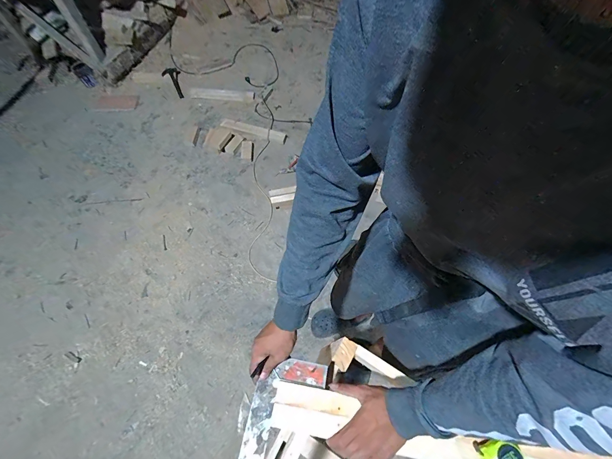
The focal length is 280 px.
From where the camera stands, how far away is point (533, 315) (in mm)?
256

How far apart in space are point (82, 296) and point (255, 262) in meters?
0.912

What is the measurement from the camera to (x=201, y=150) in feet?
5.820

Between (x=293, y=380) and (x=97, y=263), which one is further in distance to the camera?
(x=97, y=263)

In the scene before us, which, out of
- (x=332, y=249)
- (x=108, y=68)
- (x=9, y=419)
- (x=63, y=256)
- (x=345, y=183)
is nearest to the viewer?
(x=345, y=183)

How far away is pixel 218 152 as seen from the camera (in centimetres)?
173.8

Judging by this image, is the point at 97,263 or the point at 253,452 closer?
the point at 253,452

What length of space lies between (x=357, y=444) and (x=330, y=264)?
291 millimetres

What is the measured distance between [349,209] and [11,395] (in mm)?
1726

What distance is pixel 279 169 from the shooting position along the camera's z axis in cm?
172.9

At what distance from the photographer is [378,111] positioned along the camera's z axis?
281mm

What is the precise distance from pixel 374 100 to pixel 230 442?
1.360m

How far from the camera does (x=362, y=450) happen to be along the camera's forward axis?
45.0cm

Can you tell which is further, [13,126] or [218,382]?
[13,126]

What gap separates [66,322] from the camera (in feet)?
4.551

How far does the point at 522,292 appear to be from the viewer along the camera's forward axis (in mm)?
255

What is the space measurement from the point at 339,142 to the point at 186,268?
4.395 ft

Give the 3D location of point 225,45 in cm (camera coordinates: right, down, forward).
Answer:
(-69.2, -158.7, 239.2)

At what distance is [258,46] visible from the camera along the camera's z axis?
2284 mm

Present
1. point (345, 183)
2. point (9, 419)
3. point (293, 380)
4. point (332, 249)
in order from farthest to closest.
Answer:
point (9, 419)
point (293, 380)
point (332, 249)
point (345, 183)

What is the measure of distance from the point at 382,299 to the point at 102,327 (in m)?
1.446

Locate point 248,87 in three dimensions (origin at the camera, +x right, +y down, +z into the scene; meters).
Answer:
(-0.441, -1.086, 2.120)

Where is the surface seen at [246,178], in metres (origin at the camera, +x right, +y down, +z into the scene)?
(-0.365, -0.309, 1.685)
